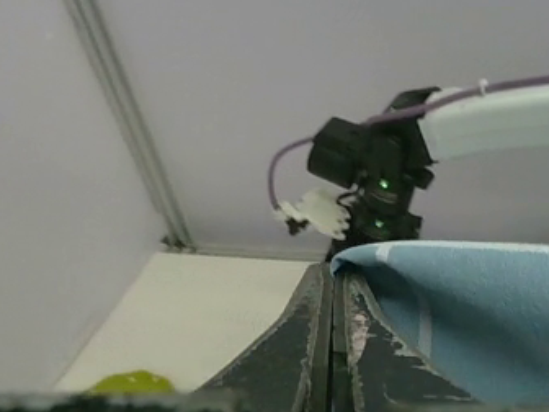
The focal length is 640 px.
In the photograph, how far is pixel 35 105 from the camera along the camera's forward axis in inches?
38.15

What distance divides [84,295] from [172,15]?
1.552ft

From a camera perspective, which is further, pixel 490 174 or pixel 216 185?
pixel 216 185

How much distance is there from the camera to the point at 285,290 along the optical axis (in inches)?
41.50

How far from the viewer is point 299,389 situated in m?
0.077

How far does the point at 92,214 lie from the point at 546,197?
0.736 meters

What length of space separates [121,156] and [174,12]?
29.0 cm

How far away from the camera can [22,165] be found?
95.4cm

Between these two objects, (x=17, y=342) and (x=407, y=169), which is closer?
(x=407, y=169)

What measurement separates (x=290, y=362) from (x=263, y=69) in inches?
36.63

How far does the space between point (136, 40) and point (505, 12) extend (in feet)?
1.881

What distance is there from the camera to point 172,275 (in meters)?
1.151

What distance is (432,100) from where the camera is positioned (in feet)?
1.951

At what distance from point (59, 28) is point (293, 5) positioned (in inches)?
14.49

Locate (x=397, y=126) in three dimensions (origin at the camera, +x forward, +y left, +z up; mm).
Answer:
(618, -122, 78)

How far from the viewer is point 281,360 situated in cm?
8.8

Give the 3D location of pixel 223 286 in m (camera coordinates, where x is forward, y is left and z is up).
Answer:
(1.094, 0.084, -0.136)

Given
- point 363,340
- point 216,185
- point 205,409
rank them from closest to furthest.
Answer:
point 205,409, point 363,340, point 216,185

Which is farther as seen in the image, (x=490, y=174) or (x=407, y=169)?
(x=490, y=174)

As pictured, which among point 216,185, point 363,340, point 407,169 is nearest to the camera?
point 363,340

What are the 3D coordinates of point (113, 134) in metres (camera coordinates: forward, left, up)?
(1.131, 0.275, 0.123)

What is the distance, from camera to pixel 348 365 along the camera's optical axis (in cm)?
8.7

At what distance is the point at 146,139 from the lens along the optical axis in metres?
1.156
